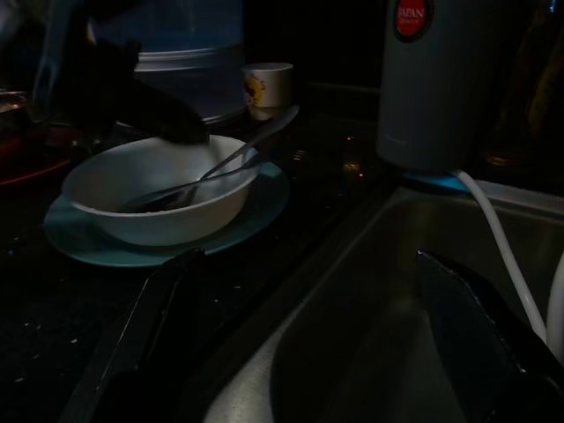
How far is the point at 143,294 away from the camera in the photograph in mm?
79

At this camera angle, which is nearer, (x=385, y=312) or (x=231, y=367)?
(x=231, y=367)

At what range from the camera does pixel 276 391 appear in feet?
0.717

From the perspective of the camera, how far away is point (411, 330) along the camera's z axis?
1.489 ft

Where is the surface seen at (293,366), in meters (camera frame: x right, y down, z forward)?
(0.008, 0.115, 0.252)

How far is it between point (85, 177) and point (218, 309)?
0.176m

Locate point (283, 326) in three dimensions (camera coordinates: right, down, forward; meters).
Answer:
(0.001, 0.086, 0.250)

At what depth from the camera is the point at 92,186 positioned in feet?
1.011

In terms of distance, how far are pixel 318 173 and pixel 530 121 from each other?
0.766 feet

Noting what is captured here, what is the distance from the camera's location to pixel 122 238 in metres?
0.271

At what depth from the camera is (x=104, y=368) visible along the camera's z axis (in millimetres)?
63

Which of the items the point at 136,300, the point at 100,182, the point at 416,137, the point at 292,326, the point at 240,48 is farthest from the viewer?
the point at 240,48

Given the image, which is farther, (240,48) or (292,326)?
(240,48)

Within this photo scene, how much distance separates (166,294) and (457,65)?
1.174 feet

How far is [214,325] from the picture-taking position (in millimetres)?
218

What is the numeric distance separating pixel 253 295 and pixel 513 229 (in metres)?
0.311

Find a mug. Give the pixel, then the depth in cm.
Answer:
[266,88], 56.2 cm

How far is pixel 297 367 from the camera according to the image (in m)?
0.258
